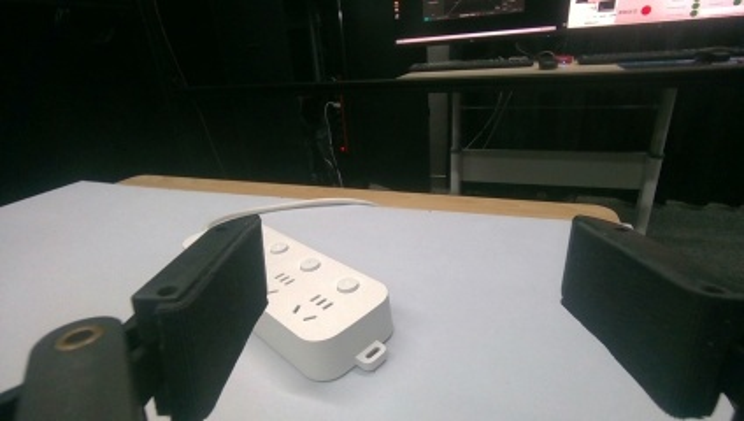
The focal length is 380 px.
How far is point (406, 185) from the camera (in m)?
2.122
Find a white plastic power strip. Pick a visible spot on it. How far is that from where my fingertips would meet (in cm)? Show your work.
Where the fingertips would meet: at (401, 232), depth ≈ 11.2 cm
White plastic power strip: at (323, 325), depth ≈ 22.0 cm
Forward = object depth − fingertip depth = 22.0 − 11.2 = 10.8 cm
Right of the fingertips ≈ -3.6 cm
Down from the fingertips ≈ 6.0 cm
Straight-line distance = √(forward² + right² + down²) = √(10.8² + (-3.6)² + 6.0²) = 12.9 cm
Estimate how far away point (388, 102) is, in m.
2.018
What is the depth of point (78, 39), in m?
0.992
